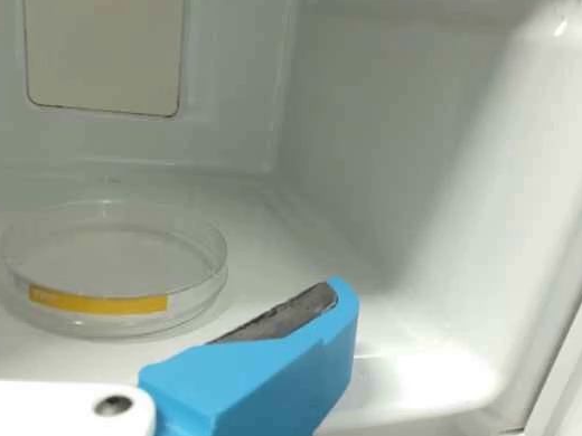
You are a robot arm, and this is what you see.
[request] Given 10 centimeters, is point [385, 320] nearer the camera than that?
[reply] nope
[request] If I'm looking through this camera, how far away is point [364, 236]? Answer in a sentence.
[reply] I'd estimate 28.6 centimeters.
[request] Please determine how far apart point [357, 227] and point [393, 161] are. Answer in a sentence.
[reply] That's roughly 4.8 centimeters.
